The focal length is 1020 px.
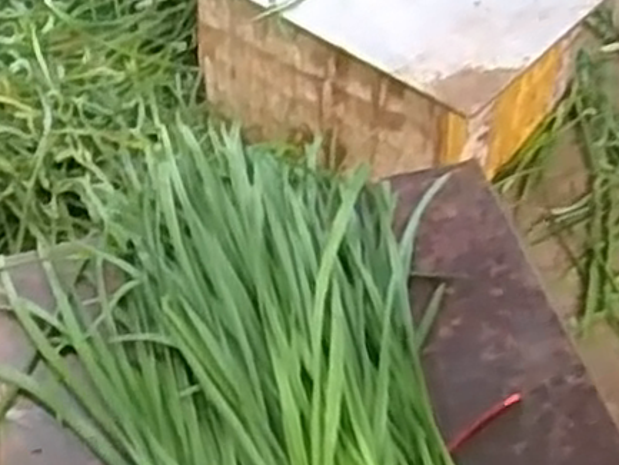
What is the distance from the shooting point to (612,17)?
4.448 ft

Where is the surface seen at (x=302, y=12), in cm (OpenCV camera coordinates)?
(-0.8, -21.8, 100.9)

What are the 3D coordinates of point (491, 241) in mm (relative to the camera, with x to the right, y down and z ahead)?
(149, 7, 862)

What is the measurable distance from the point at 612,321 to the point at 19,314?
64.5cm

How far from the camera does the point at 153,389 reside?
76.2 centimetres

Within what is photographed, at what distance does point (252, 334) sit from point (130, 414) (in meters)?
0.11

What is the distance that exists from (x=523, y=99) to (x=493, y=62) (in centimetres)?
25.0

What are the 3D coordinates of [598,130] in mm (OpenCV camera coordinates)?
(352, -125, 1279)

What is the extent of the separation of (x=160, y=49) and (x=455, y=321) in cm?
72.0

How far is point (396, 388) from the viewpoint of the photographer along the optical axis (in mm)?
727

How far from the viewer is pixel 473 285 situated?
0.83 m

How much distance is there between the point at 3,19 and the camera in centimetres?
135.9

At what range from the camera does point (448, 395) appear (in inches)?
31.67

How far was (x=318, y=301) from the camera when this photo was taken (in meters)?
0.75

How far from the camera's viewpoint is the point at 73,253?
0.85 meters

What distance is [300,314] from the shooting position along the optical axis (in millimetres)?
742

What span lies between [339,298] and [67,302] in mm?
224

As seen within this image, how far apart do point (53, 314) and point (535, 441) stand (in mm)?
384
